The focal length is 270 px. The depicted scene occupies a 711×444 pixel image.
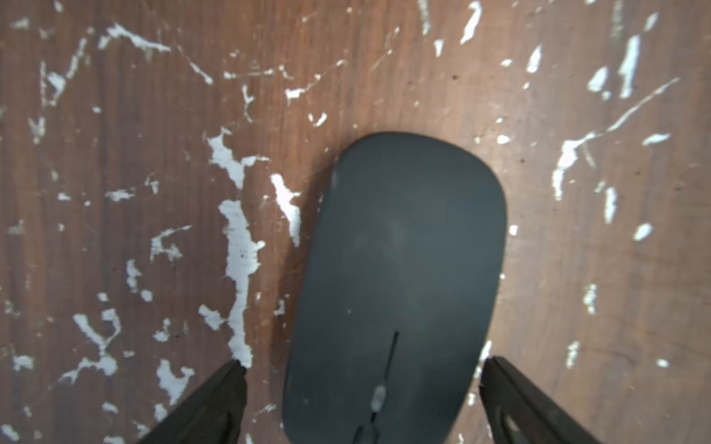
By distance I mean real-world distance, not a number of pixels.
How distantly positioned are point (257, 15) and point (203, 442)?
0.12 meters

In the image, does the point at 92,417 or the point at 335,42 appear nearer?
the point at 335,42

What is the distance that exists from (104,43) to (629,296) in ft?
0.64

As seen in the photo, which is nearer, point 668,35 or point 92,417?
point 668,35

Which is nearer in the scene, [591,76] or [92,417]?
[591,76]

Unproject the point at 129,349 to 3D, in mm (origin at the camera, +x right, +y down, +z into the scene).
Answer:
(-84, 45, 103)

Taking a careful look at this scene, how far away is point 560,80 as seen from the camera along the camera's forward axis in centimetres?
8.6

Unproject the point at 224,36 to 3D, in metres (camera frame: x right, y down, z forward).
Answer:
(-0.041, -0.054, 0.084)

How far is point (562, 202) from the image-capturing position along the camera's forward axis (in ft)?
0.30

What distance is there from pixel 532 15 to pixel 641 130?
0.169 feet

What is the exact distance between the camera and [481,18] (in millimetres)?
83

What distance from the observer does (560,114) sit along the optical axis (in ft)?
0.29

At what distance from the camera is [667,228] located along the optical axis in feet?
0.31

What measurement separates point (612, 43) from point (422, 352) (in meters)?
0.11

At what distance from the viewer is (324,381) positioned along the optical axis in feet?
0.26

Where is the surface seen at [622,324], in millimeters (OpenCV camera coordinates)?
(100, 36, 101)

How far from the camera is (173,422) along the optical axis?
0.237 feet

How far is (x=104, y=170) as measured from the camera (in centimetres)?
9.1

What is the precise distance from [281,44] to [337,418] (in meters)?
0.11

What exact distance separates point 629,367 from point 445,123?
0.11 meters

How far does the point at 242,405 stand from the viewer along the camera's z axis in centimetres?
10.4
